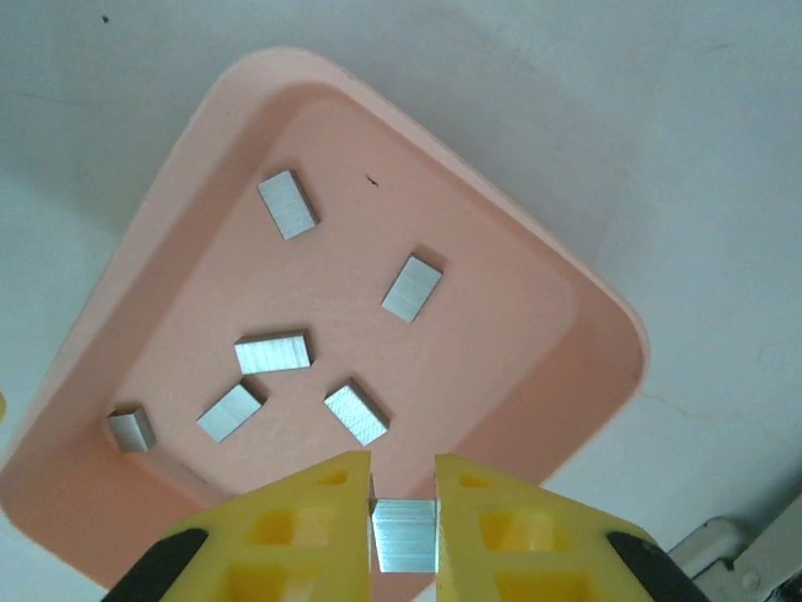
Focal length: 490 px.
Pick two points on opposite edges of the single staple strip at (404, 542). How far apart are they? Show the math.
Actual span ≈ 1.5 cm
Edge pixels: (404, 499), (404, 572)
Span in the image = 572 − 499 = 73 px
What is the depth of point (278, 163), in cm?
16.0
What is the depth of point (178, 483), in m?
0.203
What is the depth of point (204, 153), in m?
0.125
